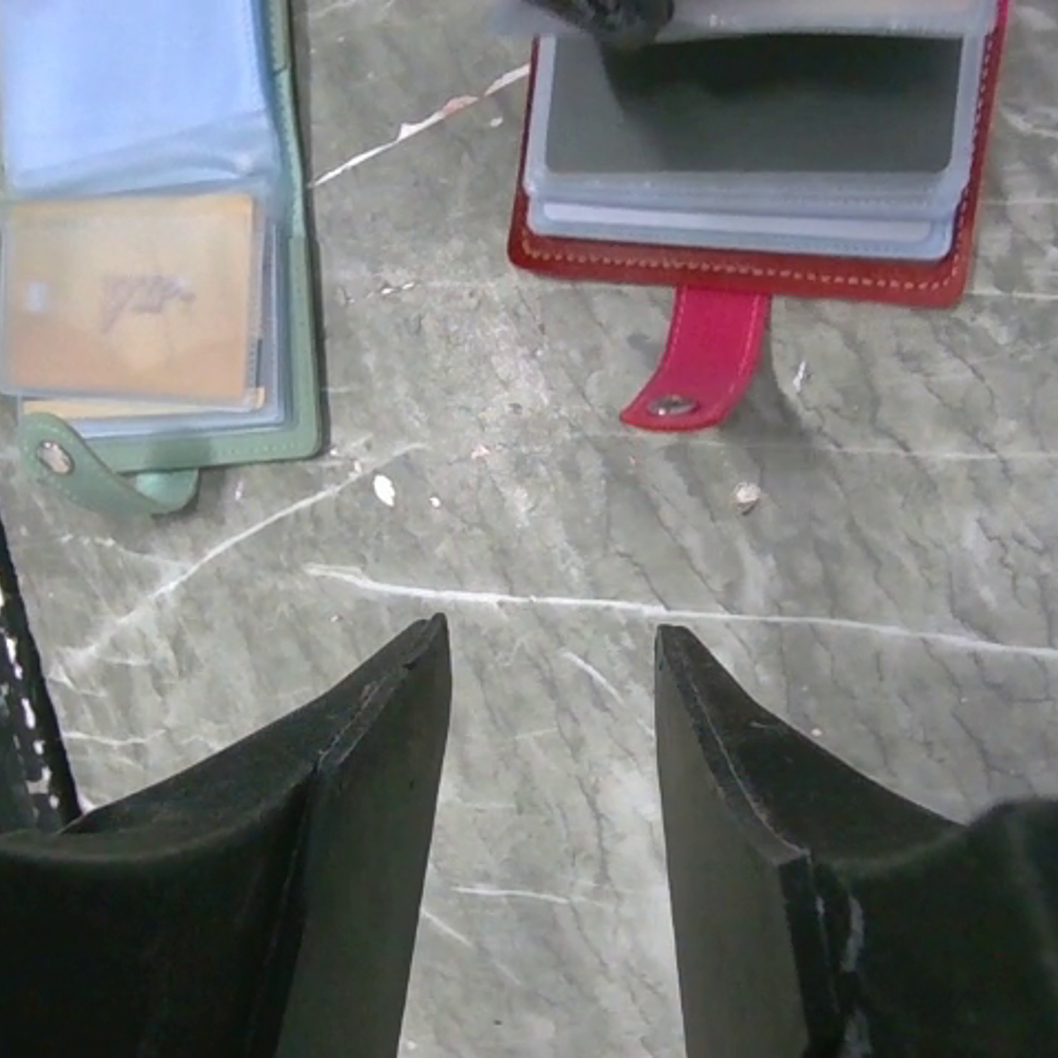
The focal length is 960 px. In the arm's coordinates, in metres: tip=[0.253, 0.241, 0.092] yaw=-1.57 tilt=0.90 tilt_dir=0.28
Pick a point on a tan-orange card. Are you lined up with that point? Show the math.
Tan-orange card: at (128, 270)
Where the gripper would land if it went straight down: (677, 596)
Error right in the picture ~ -0.153 m
Error up in the picture ~ 0.087 m
Picture right, in the arm's axes = (cos(yaw), sin(yaw)) = (cos(-1.57), sin(-1.57)) = (0.001, -1.000)
Picture up, in the arm's axes = (-sin(yaw), cos(yaw)) = (1.000, 0.001)
Move = error right * picture right + error up * picture up = -0.153 * (0.001, -1.000) + 0.087 * (1.000, 0.001) = (0.087, 0.153) m
Target = tip + move = (0.253, 0.241) + (0.087, 0.153) = (0.340, 0.394) m
Distance to move = sqrt(0.087**2 + 0.153**2) = 0.176 m
Lined up (within 0.02 m)? 0.176 >= 0.02, so no
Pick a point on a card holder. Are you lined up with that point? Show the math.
Card holder: at (159, 329)
Where the gripper would land if it went straight down: (677, 596)
Error right in the picture ~ -0.143 m
Error up in the picture ~ 0.070 m
Picture right, in the arm's axes = (cos(yaw), sin(yaw)) = (cos(-1.57), sin(-1.57)) = (0.001, -1.000)
Picture up, in the arm's axes = (-sin(yaw), cos(yaw)) = (1.000, 0.001)
Move = error right * picture right + error up * picture up = -0.143 * (0.001, -1.000) + 0.070 * (1.000, 0.001) = (0.070, 0.143) m
Target = tip + move = (0.253, 0.241) + (0.070, 0.143) = (0.323, 0.384) m
Distance to move = sqrt(0.070**2 + 0.143**2) = 0.159 m
Lined up (within 0.02 m)? 0.159 >= 0.02, so no
